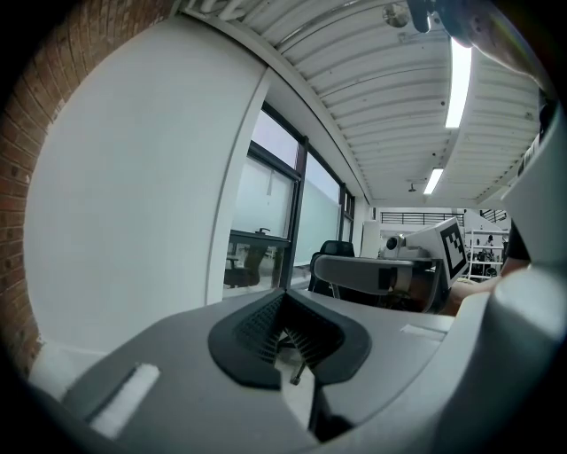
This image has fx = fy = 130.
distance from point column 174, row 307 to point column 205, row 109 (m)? 1.100 meters
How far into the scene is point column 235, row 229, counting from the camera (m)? 1.094 meters
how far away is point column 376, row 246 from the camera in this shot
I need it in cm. 297.8 centimeters
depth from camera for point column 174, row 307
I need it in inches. 19.8 inches
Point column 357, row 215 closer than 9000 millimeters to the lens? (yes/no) yes
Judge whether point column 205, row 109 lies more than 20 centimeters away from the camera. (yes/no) yes
